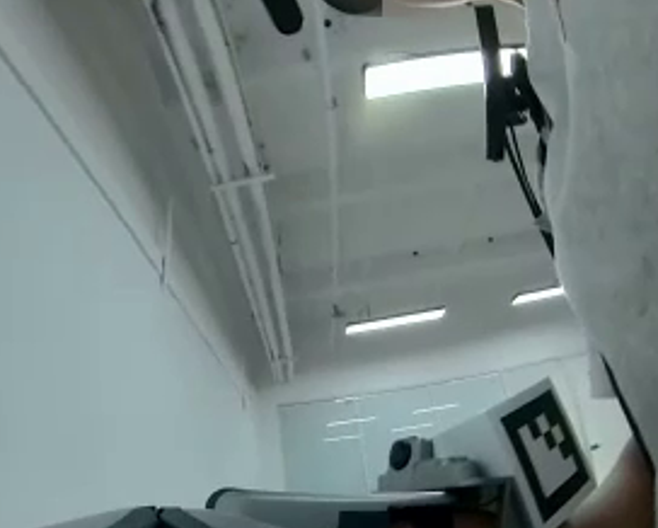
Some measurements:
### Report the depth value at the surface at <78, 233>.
0.973 metres.

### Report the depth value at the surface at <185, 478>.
1.446 metres.

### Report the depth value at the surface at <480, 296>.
5.695 metres.

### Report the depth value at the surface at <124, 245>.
1.319 metres.

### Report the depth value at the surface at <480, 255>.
5.064 metres.

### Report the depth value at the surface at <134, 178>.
1.588 metres.

